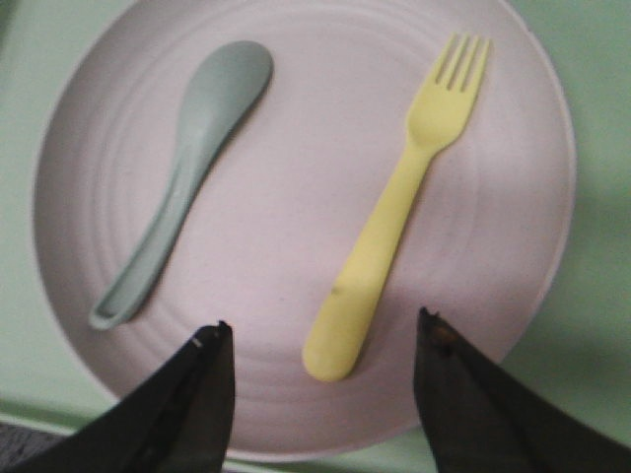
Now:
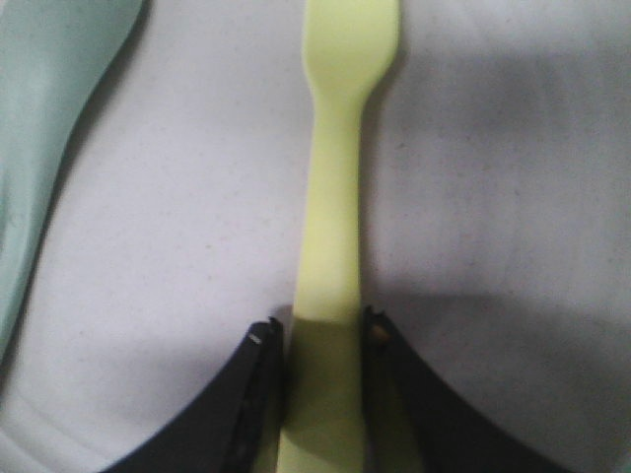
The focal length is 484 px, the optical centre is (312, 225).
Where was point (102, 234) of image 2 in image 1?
[227, 205]
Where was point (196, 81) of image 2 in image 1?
[294, 123]
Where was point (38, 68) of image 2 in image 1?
[208, 107]
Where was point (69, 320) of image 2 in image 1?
[200, 255]
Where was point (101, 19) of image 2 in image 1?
[246, 84]
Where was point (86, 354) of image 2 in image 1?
[207, 277]
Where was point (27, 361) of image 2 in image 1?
[170, 278]
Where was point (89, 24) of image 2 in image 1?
[239, 86]
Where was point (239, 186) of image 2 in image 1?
[312, 184]
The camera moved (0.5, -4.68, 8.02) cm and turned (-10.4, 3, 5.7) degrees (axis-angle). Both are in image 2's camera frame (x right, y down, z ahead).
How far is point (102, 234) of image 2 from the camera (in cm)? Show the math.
In image 1: (227, 205)
Lens distortion: small
Corrected for the turn = (227, 205) rotated by (10.4, -3, -5.7) degrees = (192, 125)
Parallax in y = 125 - 234 = -109 px
Pixels from centre = 125 - 225 = -100 px
Depth = (focal length * move down - pixels from centre * move ahead) / parallax = (484 * (-4.68) - (-100) * 8.02) / (-109) = (-2265.12 - (-802)) / (-109) = -1463.12 / (-109) = 13.4 cm
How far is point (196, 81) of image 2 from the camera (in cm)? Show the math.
In image 1: (294, 123)
Lens distortion: small
Corrected for the turn = (294, 123) rotated by (10.4, -3, -5.7) degrees = (252, 30)
Parallax in x = 252 - 196 = 56 px
Pixels from centre = 252 - 312 = -60 px
Depth = (focal length * move right - pixels from centre * move ahead) / parallax = (484 * 0.5 - (-60) * 8.02) / 56 = (242 - (-481.2)) / 56 = 723.2 / 56 = 12.9 cm
